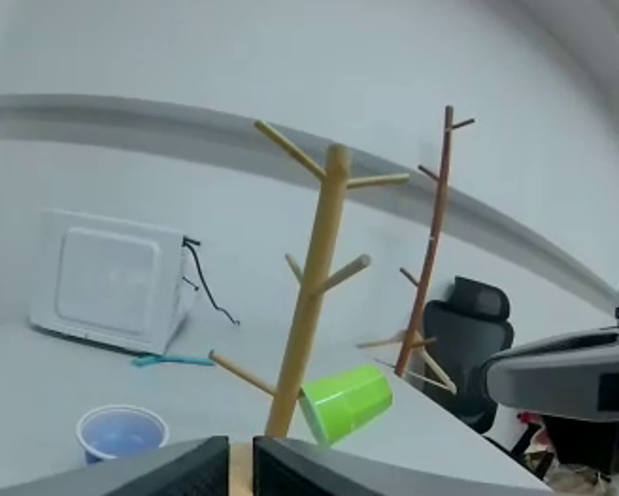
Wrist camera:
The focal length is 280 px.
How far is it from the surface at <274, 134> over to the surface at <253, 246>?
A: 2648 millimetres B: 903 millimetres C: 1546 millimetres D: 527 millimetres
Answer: B
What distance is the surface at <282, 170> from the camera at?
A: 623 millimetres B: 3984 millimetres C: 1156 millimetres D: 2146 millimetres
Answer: C
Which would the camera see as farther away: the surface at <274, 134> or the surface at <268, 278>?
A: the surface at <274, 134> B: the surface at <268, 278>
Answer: B
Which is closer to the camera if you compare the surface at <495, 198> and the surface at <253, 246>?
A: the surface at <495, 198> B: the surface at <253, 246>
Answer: B
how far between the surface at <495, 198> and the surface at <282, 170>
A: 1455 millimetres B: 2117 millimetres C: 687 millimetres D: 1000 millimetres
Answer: D
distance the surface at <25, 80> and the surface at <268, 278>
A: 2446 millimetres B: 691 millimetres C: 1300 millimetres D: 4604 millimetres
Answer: C
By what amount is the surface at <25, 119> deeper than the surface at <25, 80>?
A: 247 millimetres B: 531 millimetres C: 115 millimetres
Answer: C
